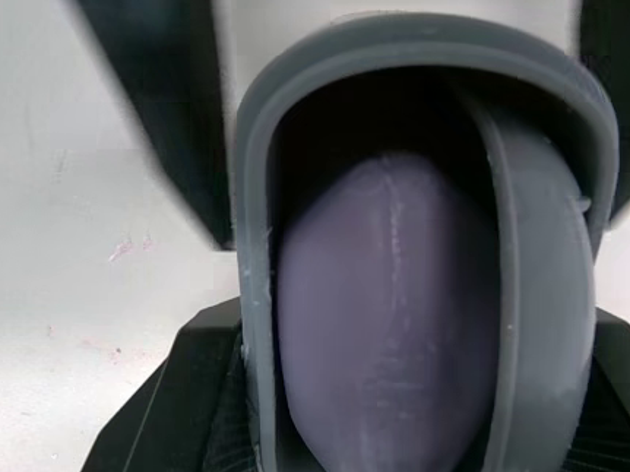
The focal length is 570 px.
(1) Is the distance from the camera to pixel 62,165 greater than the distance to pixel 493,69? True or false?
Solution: True
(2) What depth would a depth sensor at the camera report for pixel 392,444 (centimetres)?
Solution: Approximately 5.9 centimeters.
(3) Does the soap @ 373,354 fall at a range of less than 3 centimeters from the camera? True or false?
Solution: False
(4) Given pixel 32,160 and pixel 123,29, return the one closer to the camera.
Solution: Pixel 123,29 is nearer the lens.
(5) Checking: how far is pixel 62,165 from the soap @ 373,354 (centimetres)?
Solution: Estimated: 11.1 centimeters.
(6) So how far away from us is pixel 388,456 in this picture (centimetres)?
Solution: 6.0 centimeters from the camera.
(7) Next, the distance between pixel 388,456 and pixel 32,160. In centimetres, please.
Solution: Looks like 11.8 centimeters.
